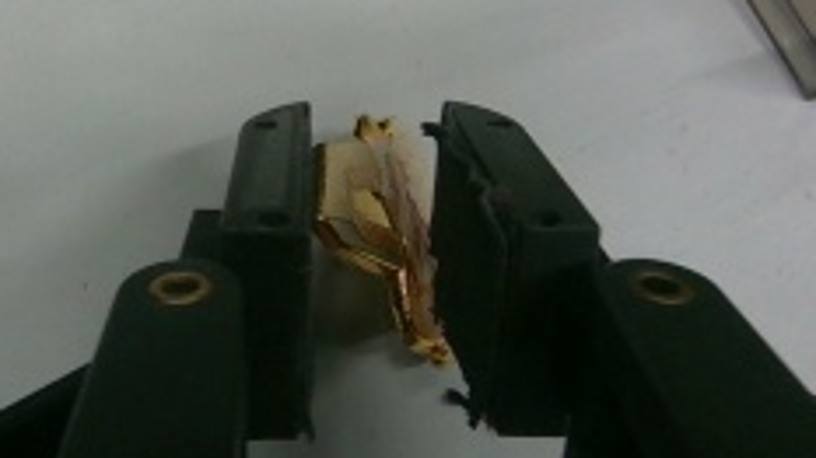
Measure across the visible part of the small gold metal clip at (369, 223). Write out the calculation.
Actual size: about 3.1 cm
Opposite edges: (344, 140), (406, 344)
Size in pixels = sqrt((406 - 344)^2 + (344 - 140)^2) = 213 px
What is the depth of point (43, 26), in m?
0.137
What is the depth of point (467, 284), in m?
0.084
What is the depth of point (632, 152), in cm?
13.0
